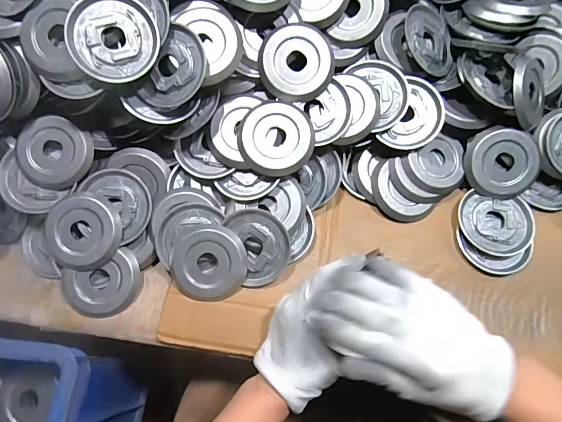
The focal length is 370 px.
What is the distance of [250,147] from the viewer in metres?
0.407

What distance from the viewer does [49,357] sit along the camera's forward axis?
35.9 cm

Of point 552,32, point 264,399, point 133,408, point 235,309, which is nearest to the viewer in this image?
point 264,399

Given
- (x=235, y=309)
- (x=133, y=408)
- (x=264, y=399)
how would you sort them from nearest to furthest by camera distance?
(x=264, y=399)
(x=235, y=309)
(x=133, y=408)

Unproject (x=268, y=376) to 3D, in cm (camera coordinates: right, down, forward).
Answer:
(-1.2, 15.3, 34.1)

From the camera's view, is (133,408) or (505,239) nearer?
(505,239)

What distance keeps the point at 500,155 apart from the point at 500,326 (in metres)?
0.198

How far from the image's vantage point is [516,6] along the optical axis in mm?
467

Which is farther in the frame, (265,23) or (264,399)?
(265,23)

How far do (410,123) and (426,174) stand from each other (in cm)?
6.3

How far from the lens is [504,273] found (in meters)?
0.423

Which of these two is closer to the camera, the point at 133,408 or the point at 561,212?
the point at 561,212

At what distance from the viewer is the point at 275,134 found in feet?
1.362

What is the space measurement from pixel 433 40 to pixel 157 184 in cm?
37.6

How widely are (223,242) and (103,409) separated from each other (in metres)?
0.259

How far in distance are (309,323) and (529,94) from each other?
1.231ft

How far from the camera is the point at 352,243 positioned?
44.0 cm

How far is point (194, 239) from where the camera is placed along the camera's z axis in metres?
0.409

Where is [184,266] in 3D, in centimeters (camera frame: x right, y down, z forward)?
(-10.7, 6.1, 40.8)

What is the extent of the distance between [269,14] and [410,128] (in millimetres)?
210

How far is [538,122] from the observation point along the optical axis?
450 millimetres

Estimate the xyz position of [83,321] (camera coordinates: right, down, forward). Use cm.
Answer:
(-22.0, 12.3, 41.1)

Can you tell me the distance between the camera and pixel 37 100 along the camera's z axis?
410 millimetres
